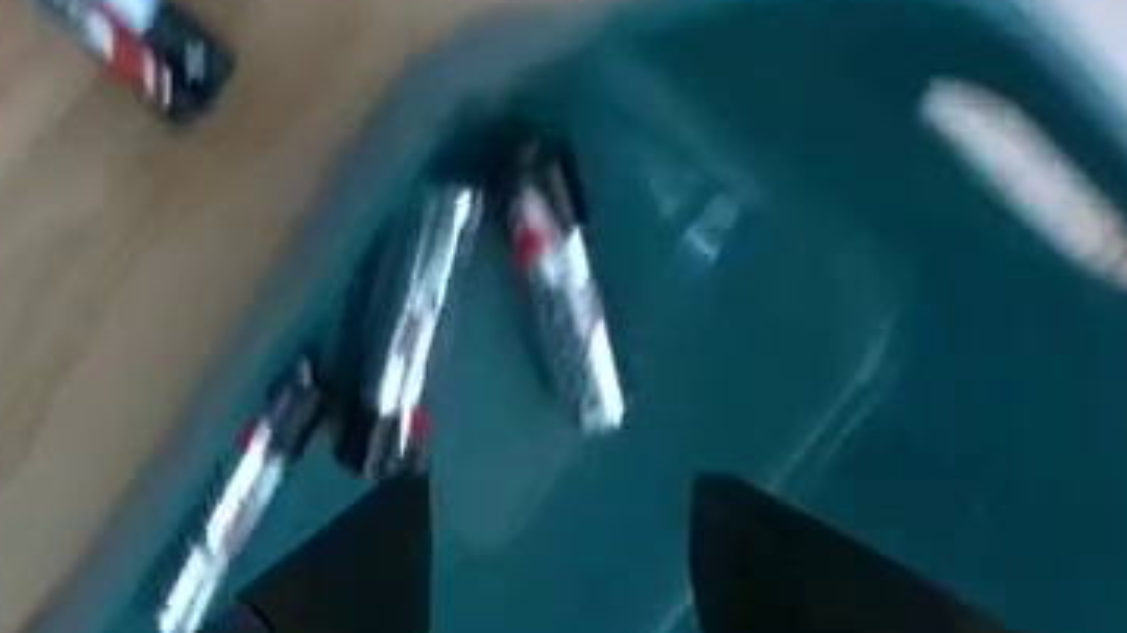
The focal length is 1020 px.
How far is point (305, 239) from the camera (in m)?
0.160
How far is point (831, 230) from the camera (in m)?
0.194
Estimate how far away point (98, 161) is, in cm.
14.7
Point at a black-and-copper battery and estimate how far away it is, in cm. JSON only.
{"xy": [414, 264], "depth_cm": 16.7}
